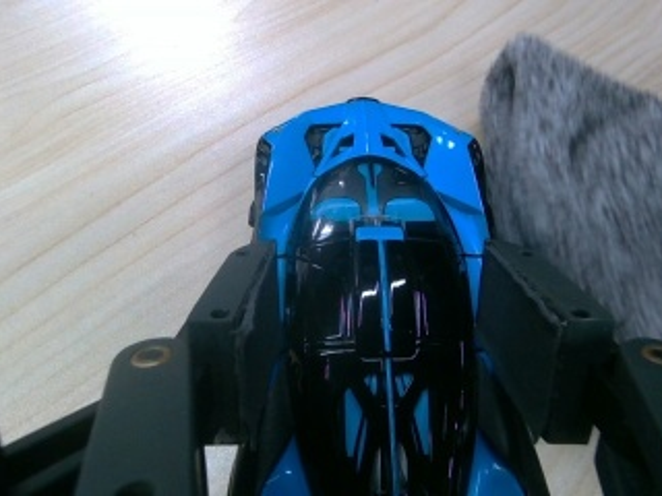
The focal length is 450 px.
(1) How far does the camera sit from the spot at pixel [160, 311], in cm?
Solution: 13.3 centimetres
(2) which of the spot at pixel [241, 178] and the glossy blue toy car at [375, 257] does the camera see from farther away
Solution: the spot at pixel [241, 178]
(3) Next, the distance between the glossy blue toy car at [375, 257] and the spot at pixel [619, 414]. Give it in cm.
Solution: 5.6 centimetres
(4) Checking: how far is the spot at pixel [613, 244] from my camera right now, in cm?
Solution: 11.9 centimetres
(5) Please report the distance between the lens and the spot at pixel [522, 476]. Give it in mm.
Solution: 86 millimetres
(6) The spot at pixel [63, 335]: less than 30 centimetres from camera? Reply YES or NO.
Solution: YES
